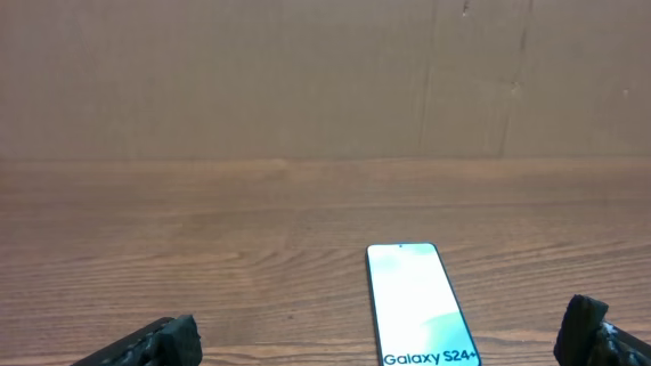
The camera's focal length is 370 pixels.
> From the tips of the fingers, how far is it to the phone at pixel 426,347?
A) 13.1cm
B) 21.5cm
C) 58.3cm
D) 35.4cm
B
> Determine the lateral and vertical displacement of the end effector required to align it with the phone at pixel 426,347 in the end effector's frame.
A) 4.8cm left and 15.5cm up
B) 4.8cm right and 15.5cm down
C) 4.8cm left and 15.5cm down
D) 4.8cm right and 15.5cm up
B
